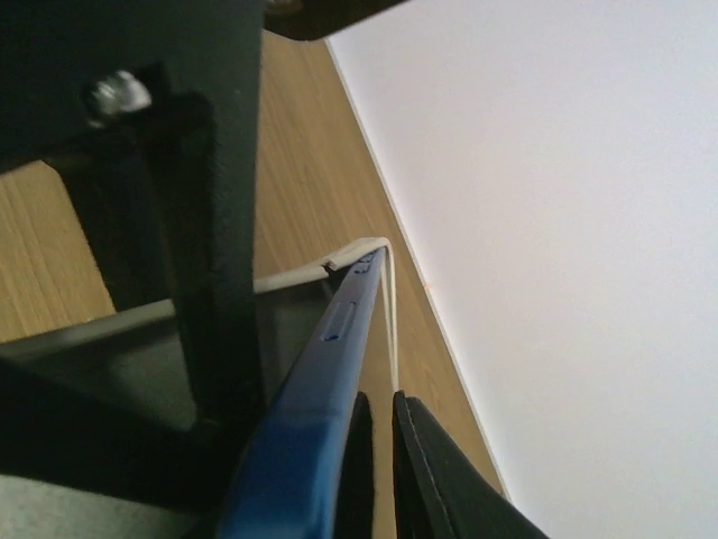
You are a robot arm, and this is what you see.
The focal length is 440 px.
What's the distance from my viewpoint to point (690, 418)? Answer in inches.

Depth: 17.2 inches.

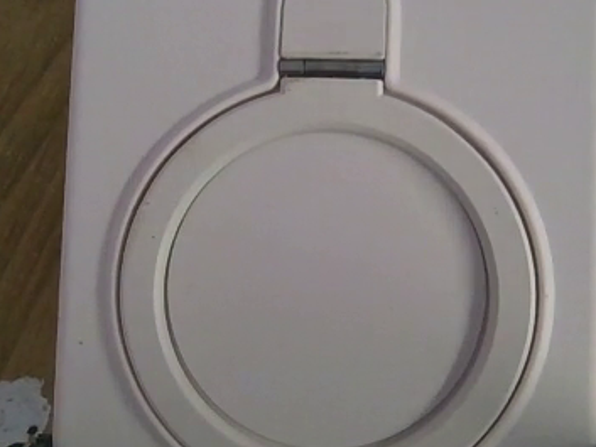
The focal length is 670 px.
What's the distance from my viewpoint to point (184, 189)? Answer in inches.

Depth: 3.4 inches.

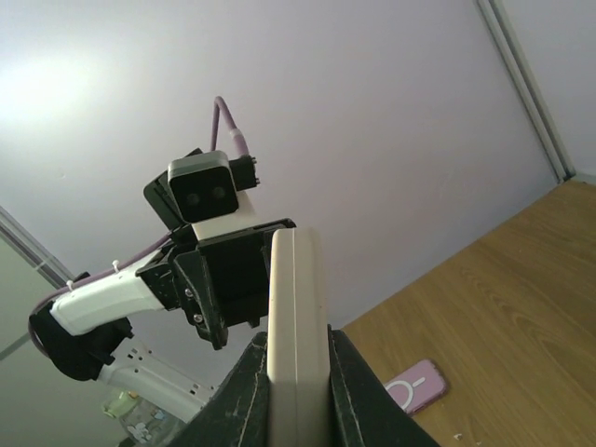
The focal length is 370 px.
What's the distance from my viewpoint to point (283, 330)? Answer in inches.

Depth: 3.1 inches.

